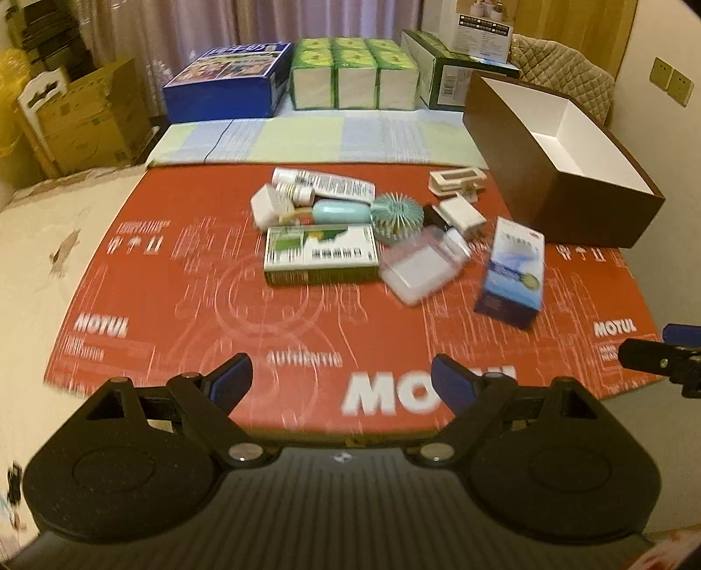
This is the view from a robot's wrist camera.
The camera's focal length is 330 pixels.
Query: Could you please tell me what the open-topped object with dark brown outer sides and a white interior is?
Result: An open box
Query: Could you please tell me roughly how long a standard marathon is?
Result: About 42.2 kilometres
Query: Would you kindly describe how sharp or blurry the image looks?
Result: The image looks somewhat soft, with rows of repeated pale smears across it.
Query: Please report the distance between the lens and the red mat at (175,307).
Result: approx. 0.316 m
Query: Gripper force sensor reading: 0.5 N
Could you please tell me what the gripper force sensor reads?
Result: 0.5 N
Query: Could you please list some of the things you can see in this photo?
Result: Red mat, boxes, brush, bottles, curtain, black gripper
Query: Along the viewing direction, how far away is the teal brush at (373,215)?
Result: approx. 0.363 m
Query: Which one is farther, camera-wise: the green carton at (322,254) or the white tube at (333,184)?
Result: the white tube
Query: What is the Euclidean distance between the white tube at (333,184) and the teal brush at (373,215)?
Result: approx. 0.098 m
